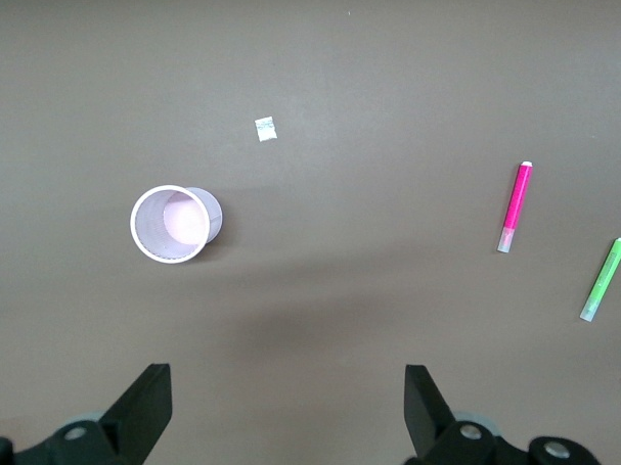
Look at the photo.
> The cup at x=175, y=220: lateral and vertical shift needed to align the TCP? Answer in a sentence.
To line the gripper up with the cup at x=175, y=220, it should move 7.1 in to the left and 1.4 in up.
